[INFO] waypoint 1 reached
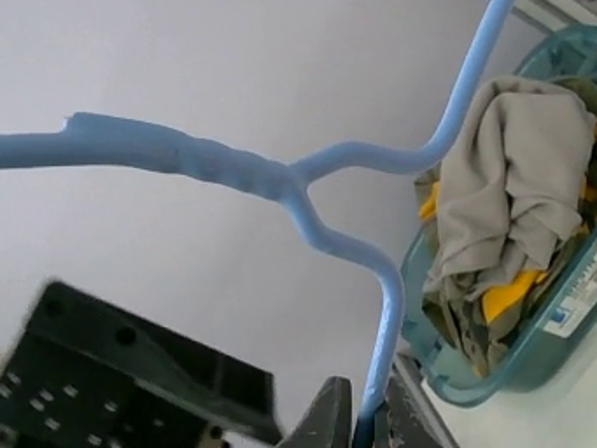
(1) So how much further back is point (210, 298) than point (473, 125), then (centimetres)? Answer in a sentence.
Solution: From the camera, point (210, 298) is more distant than point (473, 125) by 20 cm.
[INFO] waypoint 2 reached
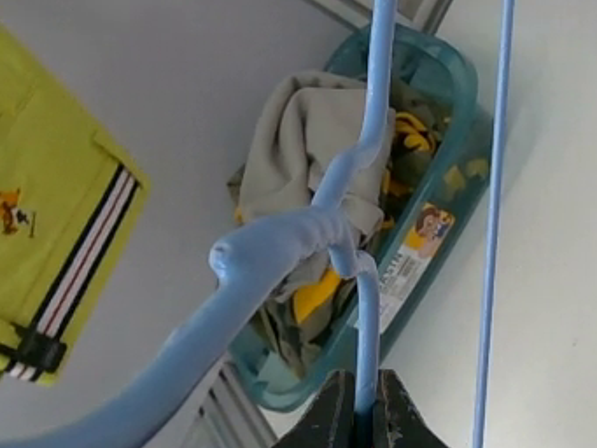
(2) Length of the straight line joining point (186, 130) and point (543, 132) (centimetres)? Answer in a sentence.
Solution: A straight line from point (186, 130) to point (543, 132) would be 37 cm long.
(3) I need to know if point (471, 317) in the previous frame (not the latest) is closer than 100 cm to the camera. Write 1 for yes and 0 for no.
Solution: 1
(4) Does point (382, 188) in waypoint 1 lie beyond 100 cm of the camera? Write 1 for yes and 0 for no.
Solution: 0
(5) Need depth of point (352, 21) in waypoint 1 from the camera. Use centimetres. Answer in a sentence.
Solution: The distance between the lens and point (352, 21) in waypoint 1 is 71 cm.
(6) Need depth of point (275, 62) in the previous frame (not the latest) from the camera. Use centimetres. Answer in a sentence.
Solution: In camera coordinates, point (275, 62) in the previous frame (not the latest) has a depth of 71 cm.
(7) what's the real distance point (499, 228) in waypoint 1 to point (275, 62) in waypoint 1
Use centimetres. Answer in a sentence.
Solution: From point (499, 228) in waypoint 1 to point (275, 62) in waypoint 1 it is 29 cm.
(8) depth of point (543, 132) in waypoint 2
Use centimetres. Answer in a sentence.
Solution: The z-distance from the camera to point (543, 132) in waypoint 2 is 56 cm.
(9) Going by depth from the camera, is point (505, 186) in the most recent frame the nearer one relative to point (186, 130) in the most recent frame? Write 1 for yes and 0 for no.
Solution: 1
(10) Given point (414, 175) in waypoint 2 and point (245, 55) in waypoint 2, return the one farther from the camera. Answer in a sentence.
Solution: Of point (414, 175) in waypoint 2 and point (245, 55) in waypoint 2, the more distant from the viewpoint is point (245, 55) in waypoint 2.
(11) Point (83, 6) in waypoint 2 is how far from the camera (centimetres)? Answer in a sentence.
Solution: Looking through the camera, point (83, 6) in waypoint 2 is about 67 cm away.
